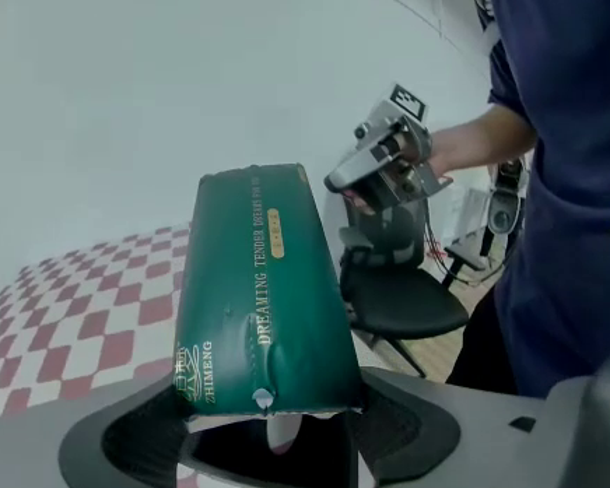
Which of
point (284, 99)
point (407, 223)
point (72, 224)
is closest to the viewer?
point (72, 224)

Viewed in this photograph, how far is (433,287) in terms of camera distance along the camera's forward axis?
3.101 ft

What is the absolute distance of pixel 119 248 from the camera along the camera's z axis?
1.930 ft

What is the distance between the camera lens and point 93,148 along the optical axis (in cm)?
51.0

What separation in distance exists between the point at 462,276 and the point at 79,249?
282.5 centimetres

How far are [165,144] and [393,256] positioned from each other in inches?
48.56

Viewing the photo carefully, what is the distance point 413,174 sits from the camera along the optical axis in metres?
0.271

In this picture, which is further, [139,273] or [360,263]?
[360,263]

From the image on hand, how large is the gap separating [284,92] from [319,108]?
196 mm

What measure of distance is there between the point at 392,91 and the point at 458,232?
2.548m

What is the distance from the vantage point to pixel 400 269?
1.118 metres

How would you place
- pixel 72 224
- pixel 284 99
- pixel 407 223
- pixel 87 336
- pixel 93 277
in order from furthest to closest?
pixel 407 223, pixel 284 99, pixel 72 224, pixel 93 277, pixel 87 336

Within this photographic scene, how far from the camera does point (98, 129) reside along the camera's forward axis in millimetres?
500

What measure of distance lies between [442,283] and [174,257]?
1.179 m

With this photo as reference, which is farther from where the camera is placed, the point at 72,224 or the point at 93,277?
the point at 72,224

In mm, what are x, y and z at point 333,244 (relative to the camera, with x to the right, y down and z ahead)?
(183, -1, 1354)

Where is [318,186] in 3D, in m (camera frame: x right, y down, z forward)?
(0.075, -0.309, 1.137)

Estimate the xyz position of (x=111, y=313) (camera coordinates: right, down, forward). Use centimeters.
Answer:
(-39.5, 13.9, 30.8)

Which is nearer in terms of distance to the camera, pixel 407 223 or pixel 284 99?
pixel 284 99

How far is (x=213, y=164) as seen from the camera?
0.800 m

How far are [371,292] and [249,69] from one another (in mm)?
1078

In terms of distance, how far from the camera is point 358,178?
0.823 ft

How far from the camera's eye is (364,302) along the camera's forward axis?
2.793ft
